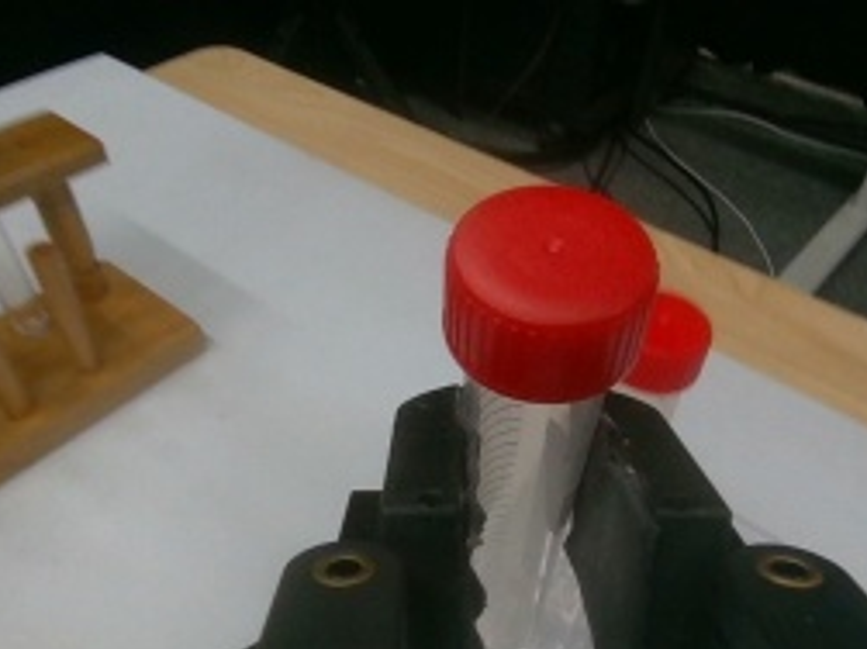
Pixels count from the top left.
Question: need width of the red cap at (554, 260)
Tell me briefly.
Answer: About 1.6 cm across.

